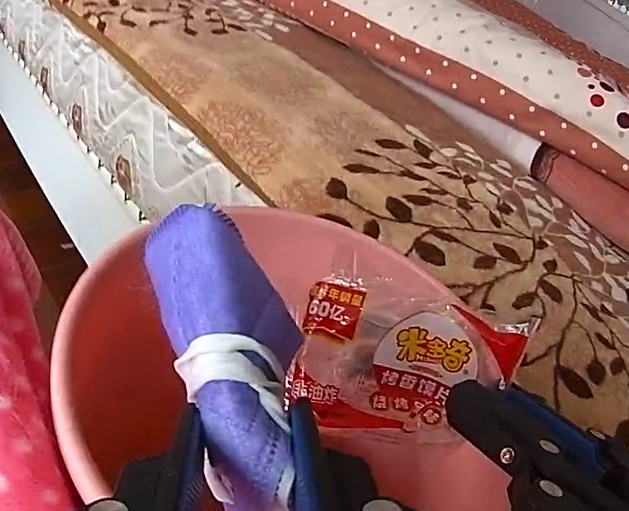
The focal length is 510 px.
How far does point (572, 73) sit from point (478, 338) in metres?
0.420

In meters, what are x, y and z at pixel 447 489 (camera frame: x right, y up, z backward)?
(0.077, -0.127, -0.256)

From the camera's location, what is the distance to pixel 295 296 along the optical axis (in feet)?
1.034

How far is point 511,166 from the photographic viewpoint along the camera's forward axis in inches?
21.15

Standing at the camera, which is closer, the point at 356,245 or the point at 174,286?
the point at 174,286

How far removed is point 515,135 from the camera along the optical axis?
53.4 cm

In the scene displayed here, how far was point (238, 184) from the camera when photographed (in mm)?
449

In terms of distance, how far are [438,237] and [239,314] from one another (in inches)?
11.05

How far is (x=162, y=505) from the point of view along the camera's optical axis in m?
0.079

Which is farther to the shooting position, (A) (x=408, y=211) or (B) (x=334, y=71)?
(B) (x=334, y=71)

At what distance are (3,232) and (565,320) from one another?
380 millimetres

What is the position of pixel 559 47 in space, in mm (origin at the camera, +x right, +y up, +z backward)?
(698, 580, -1234)

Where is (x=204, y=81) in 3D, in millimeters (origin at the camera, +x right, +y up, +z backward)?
(-105, 174, -478)

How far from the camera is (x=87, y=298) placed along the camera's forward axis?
0.638 ft

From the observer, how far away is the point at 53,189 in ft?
2.682

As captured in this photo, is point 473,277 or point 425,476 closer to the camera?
point 425,476

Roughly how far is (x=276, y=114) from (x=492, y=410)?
359mm

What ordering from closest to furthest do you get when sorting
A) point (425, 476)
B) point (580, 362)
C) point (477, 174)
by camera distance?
point (425, 476) < point (580, 362) < point (477, 174)

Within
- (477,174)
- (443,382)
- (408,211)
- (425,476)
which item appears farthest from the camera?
(477,174)

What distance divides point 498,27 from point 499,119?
11.1 cm

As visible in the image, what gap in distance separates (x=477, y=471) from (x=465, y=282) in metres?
0.147

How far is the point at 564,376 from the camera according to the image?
312 millimetres

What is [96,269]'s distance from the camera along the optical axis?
0.205 m
